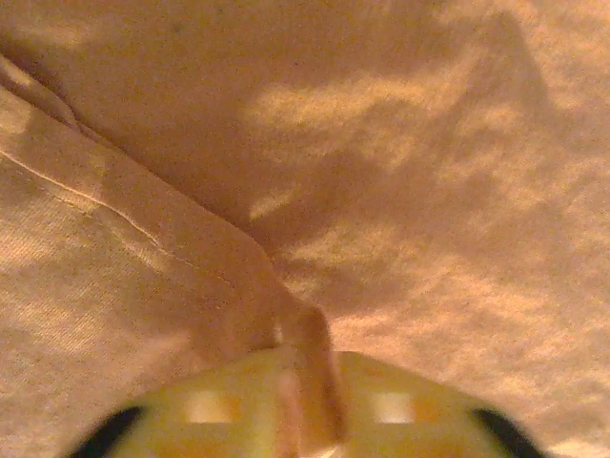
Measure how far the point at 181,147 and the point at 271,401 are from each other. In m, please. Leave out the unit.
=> 0.059
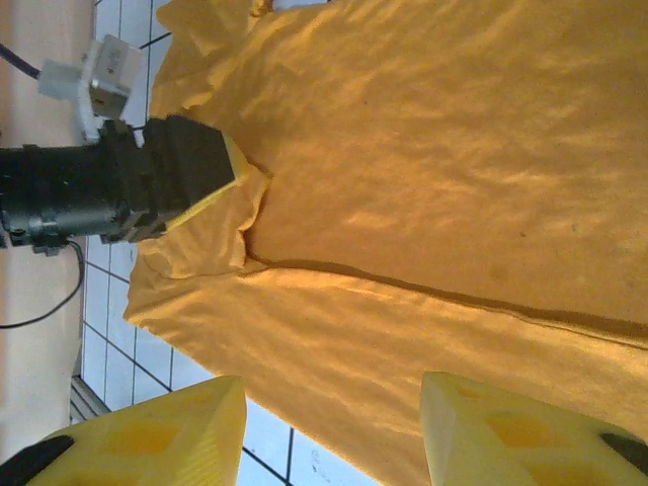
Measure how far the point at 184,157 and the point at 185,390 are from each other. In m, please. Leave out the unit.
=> 0.195
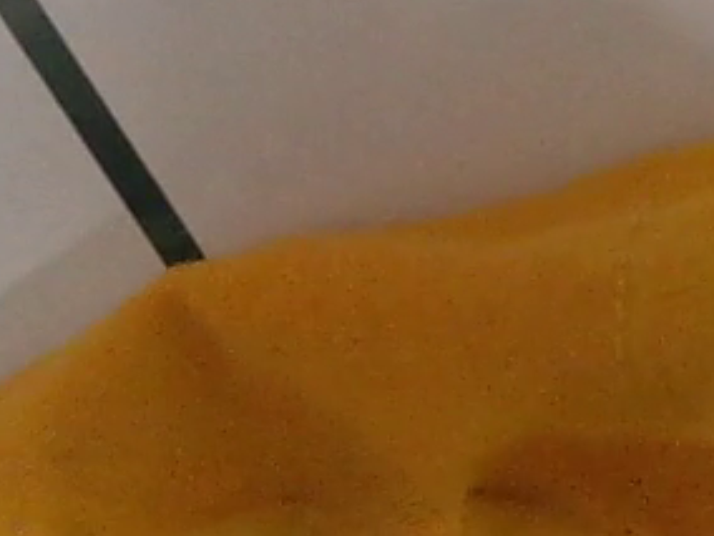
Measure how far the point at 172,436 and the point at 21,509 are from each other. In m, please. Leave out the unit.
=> 0.016
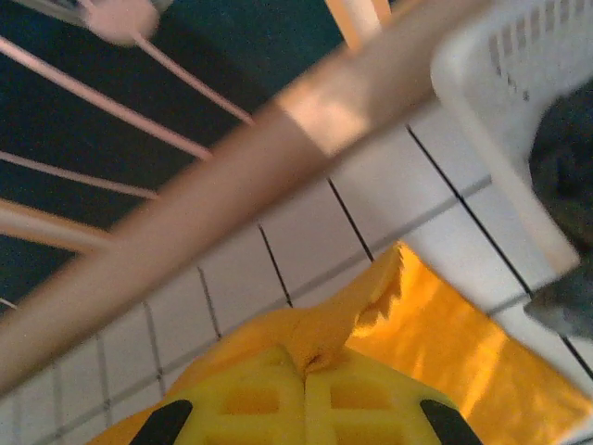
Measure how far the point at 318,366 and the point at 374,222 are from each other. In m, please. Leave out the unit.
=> 0.309
